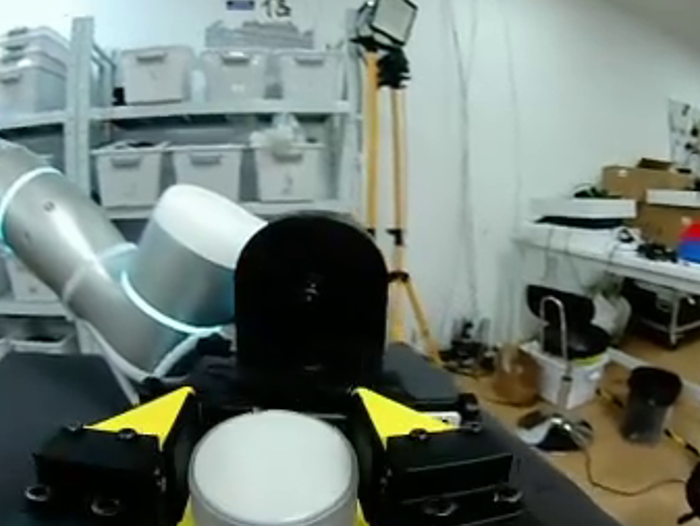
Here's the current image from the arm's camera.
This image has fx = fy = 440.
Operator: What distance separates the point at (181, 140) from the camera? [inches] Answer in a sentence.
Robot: The point at (181, 140) appears at a camera distance of 77.6 in.
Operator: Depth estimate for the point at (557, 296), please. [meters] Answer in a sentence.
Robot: The camera is separated from the point at (557, 296) by 1.484 m.
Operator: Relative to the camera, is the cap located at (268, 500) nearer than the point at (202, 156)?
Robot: yes
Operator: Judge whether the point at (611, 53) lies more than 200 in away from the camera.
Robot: no
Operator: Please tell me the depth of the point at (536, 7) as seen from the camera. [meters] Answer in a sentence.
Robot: In this image, the depth of the point at (536, 7) is roughly 2.527 m.
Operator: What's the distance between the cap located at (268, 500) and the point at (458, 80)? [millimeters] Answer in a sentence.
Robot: From the cap located at (268, 500) to the point at (458, 80) it is 2691 mm.
